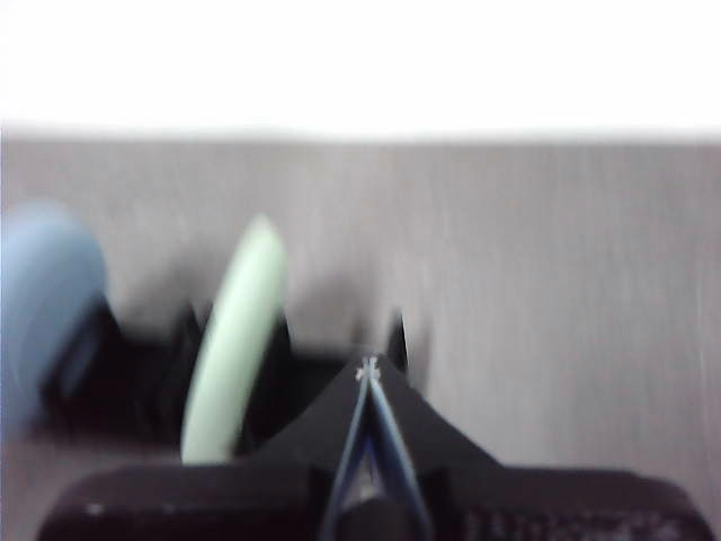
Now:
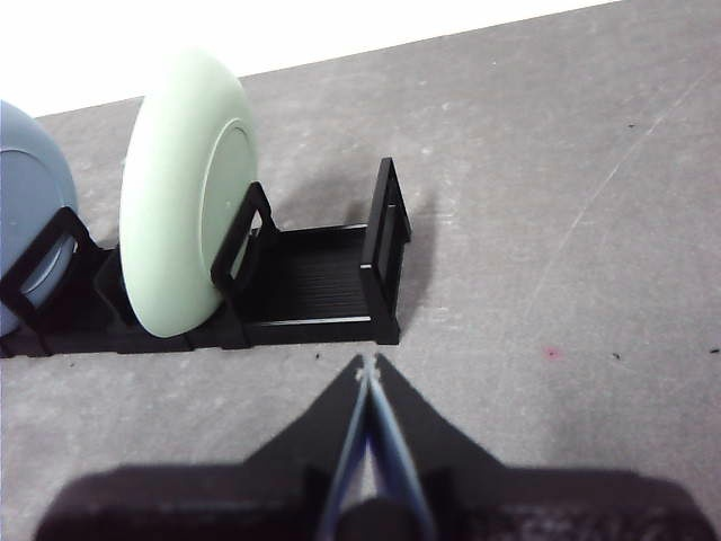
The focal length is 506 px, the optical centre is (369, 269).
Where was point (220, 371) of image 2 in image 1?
hidden
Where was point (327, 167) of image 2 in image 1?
[335, 273]
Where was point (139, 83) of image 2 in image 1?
[154, 133]
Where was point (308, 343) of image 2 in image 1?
hidden
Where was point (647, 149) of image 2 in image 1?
[613, 316]
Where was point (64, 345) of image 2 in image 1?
[90, 437]
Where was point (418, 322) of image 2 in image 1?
hidden
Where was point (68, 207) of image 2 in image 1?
[101, 304]
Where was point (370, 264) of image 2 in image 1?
hidden
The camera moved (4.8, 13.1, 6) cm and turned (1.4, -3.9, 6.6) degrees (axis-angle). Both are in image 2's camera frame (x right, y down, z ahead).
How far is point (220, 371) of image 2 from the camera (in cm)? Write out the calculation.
Match in image 1: hidden, so can't triangulate
Estimated depth ≈ 37.9 cm
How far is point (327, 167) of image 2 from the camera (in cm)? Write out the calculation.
Match in image 1: (335, 273)
Lens distortion: small
Corrected for the turn = (335, 273) rotated by (-1.4, 3.9, -6.6) degrees = (371, 287)
Parallax in y = 287 − 167 = 120 px
Pixels from centre = 287 − 269 = 18 px
Depth = (focal length × move down − pixels from centre × move ahead) / parallax = (506 × 13.1 − 18 × 6) / 120 = (6628.6 − 108) / 120 = 6520.6 / 120 = 54.3 cm
